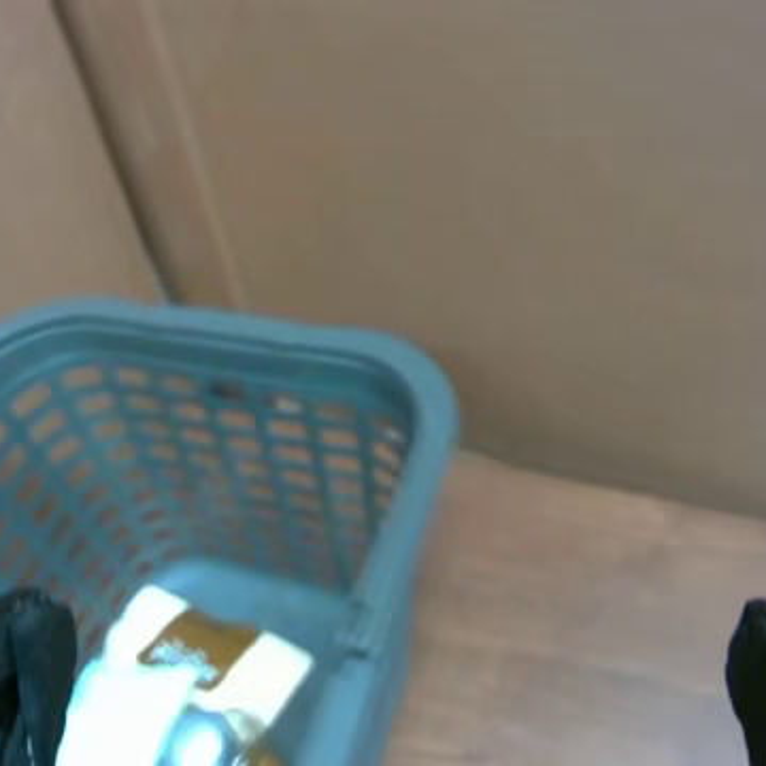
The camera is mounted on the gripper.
Fingertips to the grey basket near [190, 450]: how far? Roughly is fine. Write numbers in words.
Four hundred twelve millimetres.
